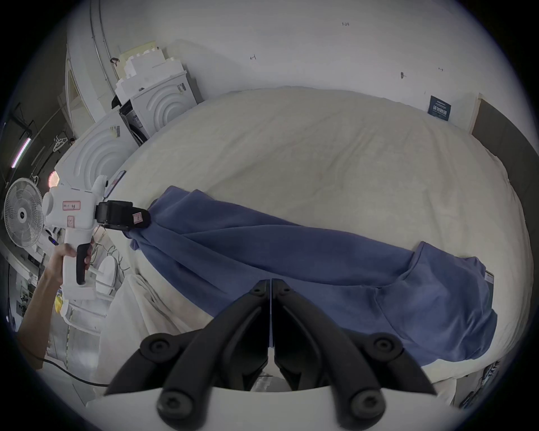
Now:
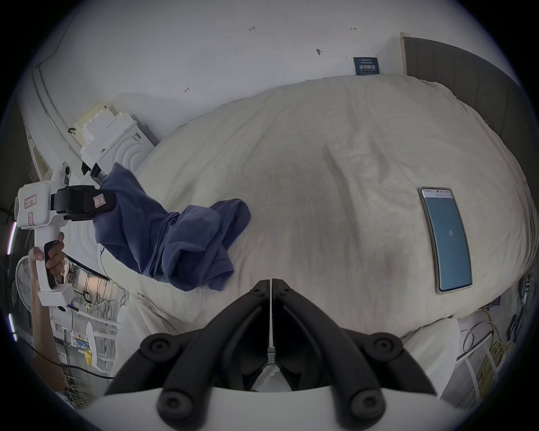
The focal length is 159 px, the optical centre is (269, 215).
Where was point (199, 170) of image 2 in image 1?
[266, 147]
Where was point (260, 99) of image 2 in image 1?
[337, 97]
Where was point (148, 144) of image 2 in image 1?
[191, 99]
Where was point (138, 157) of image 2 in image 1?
[176, 108]
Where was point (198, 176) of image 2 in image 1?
[266, 156]
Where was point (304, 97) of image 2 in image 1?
[389, 117]
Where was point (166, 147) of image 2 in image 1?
[214, 107]
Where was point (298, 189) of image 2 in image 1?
[403, 231]
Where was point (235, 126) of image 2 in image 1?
[313, 115]
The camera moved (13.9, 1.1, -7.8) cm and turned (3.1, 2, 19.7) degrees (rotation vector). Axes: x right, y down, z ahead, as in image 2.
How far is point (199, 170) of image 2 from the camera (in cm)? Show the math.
In image 1: (266, 147)
Lens distortion: too large to triangulate
Depth by eye ~ 43.1 cm
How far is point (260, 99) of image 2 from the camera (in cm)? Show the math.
In image 1: (337, 97)
Lens distortion: too large to triangulate
Depth by eye ~ 67.4 cm
